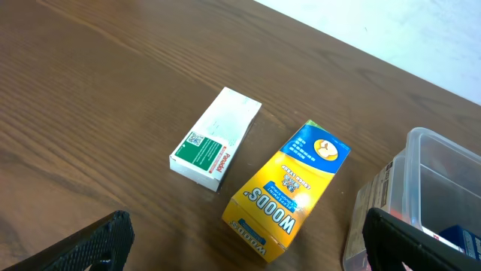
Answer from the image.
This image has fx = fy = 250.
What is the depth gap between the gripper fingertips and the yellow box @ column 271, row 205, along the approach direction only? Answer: 8 centimetres
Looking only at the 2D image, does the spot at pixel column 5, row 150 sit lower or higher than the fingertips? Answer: higher
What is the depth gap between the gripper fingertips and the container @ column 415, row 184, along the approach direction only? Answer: 7 centimetres
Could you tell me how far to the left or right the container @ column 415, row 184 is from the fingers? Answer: right: 12 centimetres
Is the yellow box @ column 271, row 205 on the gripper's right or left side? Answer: right
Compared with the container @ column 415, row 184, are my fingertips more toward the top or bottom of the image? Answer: bottom
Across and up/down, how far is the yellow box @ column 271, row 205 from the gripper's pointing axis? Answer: right: 2 centimetres, down: 7 centimetres
